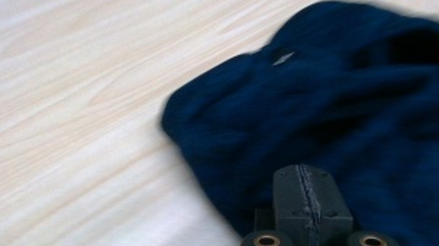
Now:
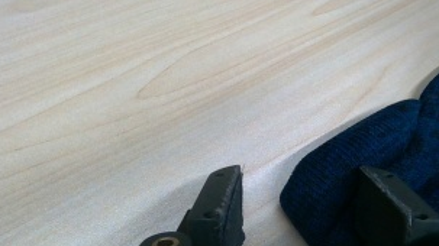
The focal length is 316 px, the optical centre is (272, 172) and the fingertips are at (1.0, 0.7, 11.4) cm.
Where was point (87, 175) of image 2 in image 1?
[54, 157]
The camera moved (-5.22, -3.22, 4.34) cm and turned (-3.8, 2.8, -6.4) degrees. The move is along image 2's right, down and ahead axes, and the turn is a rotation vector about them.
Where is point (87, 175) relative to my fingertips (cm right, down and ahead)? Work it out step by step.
Match in image 1: (54, 157)
Lens distortion: small
Without the rotation = (54, 157) rotated by (3.8, -2.8, 6.4) degrees = (33, 109)
Shift in y = 109 − 175 = -66 px
Pixels from centre = 109 − 172 = -63 px
Depth = (focal length × move down − pixels from centre × move ahead) / shift = (316 × (-3.22) − (-63) × 4.34) / (-66) = (-1017.52 − (-273.42)) / (-66) = -744.1 / (-66) = 11.3 cm
Right of the camera = (x − centre x) × depth / focal length = (87 − 272) × 11.3 / 316 = -6.6 cm
Down from the camera = (y − centre y) × depth / focal length = (175 − 172) × 11.3 / 316 = 0.1 cm
Offset = (right, down, depth) − fingertips = (-6.6, 0.1, 11.3) − (1.0, 0.7, 11.4) = (-7.6, -0.6, -0.1) cm
Would closing now pinch that exact spot? no
